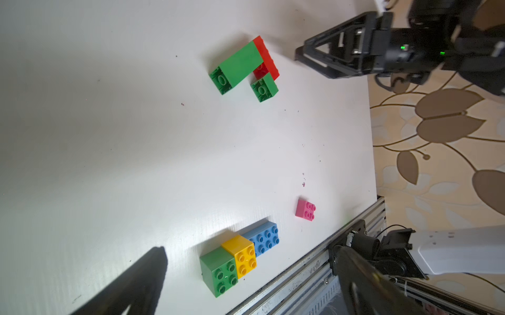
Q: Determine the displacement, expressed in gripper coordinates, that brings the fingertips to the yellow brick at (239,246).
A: left: 1.7 centimetres, down: 11.6 centimetres, forward: 9.6 centimetres
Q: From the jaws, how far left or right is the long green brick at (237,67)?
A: left: 1.9 centimetres
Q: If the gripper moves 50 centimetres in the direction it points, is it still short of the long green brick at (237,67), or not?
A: no
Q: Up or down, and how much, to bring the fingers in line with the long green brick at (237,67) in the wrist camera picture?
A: up: 8.3 centimetres
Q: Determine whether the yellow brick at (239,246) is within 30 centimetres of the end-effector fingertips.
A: yes
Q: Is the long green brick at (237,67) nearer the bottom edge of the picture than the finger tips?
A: no
